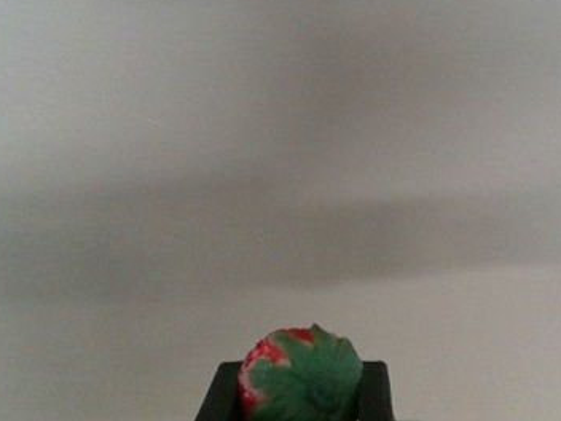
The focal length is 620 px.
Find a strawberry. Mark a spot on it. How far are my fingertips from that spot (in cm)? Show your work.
Where the fingertips would meet: at (302, 394), depth ≈ 16.4 cm
Strawberry: at (298, 378), depth ≈ 14.3 cm
Ahead = object depth - fingertip depth = 14.3 - 16.4 = -2.1 cm
Right of the fingertips ≈ 0.0 cm
Down from the fingertips ≈ -1.1 cm
Distance = √(ahead² + right² + down²) = √((-2.1)² + 0.0² + (-1.1)²) = 2.4 cm
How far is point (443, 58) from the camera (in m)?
0.185
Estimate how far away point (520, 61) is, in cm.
18.3
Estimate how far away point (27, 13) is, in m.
0.190
